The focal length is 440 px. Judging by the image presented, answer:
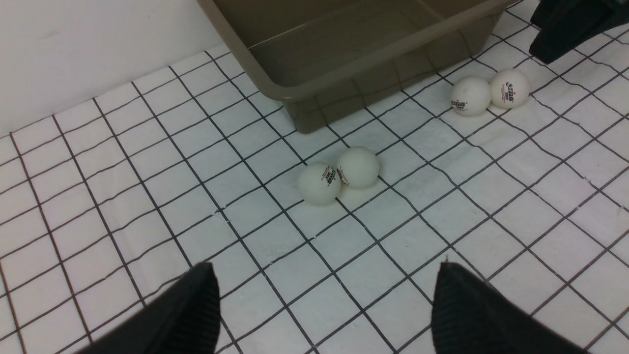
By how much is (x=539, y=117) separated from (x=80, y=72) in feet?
1.635

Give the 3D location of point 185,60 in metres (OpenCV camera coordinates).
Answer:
(-0.165, -0.154, 0.558)

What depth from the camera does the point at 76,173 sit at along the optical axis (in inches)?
18.23

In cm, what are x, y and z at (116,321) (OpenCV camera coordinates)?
(-16.5, 11.5, 36.8)

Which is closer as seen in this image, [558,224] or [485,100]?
[558,224]

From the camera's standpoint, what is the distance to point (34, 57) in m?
0.461

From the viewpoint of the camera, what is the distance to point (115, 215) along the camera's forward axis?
0.430 m

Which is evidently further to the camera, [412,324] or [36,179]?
[36,179]

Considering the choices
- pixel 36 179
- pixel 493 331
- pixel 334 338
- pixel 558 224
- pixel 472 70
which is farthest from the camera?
pixel 472 70

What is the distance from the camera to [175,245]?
406 millimetres

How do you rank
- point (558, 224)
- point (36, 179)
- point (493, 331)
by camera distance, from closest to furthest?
point (493, 331) < point (558, 224) < point (36, 179)

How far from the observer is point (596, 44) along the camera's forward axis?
0.520 metres

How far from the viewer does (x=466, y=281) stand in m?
0.103

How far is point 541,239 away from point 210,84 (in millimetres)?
388

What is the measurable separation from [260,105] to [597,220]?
1.146ft

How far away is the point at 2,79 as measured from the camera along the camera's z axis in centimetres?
46.0

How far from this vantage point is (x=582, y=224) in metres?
0.387

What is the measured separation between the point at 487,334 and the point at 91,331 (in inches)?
14.32

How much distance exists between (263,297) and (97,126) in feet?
0.946

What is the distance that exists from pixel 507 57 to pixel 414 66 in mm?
144

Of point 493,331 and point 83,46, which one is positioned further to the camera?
point 83,46

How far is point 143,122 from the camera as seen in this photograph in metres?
0.500

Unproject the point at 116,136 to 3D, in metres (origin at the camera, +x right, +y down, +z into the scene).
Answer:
(-0.220, -0.051, 0.491)
